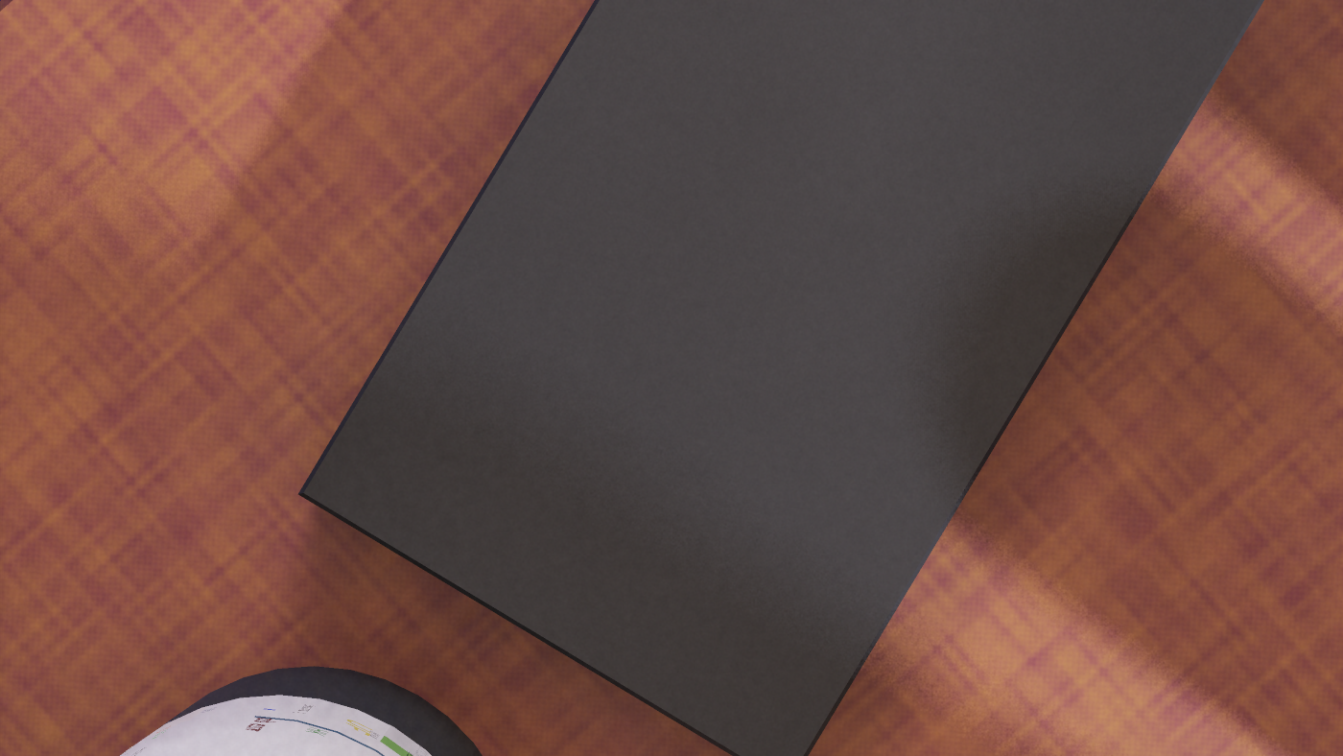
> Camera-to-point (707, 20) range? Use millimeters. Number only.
436
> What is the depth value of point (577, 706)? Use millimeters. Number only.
463
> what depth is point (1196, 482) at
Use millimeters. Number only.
462
